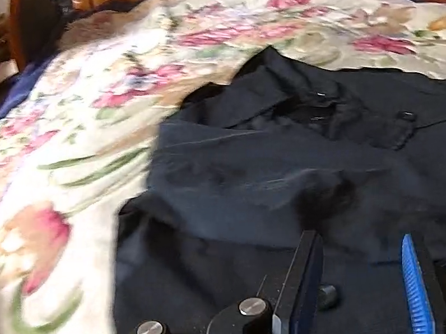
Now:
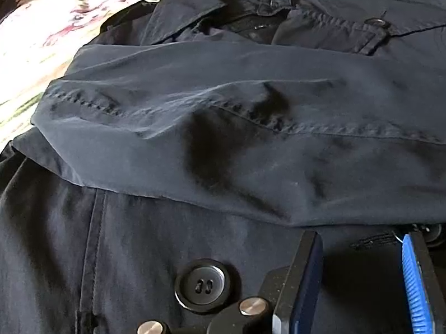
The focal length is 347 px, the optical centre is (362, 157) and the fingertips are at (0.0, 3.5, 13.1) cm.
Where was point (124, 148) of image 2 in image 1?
[246, 214]
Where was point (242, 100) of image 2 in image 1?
[326, 186]
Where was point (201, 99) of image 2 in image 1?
[297, 183]
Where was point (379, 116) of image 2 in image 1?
[414, 196]
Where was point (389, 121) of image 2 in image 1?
[420, 200]
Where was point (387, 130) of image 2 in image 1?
[419, 206]
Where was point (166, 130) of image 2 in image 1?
[281, 205]
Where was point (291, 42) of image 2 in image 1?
[344, 134]
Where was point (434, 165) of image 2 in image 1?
out of view
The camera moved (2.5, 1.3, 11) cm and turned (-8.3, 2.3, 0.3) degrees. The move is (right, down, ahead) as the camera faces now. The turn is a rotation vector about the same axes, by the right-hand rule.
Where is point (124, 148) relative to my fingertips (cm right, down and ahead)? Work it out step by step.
Match in image 1: (246, 214)
Lens distortion: too large to triangulate
Estimated depth ≈ 14.7 cm
Right of the camera ≈ -12.2 cm
Down from the camera ≈ -0.5 cm
From the fingertips = (right, down, depth) − fingertips = (-12.2, -0.5, 14.7) − (0.0, 3.5, 13.1) = (-12.2, -4.0, 1.6) cm
Between the fingers? no
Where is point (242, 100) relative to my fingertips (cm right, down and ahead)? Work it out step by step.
Match in image 1: (326, 186)
Lens distortion: too large to triangulate
Estimated depth ≈ 17.5 cm
Right of the camera ≈ -6.4 cm
Down from the camera ≈ -3.0 cm
From the fingertips = (right, down, depth) − fingertips = (-6.4, -3.0, 17.5) − (0.0, 3.5, 13.1) = (-6.4, -6.5, 4.4) cm
Between the fingers? no
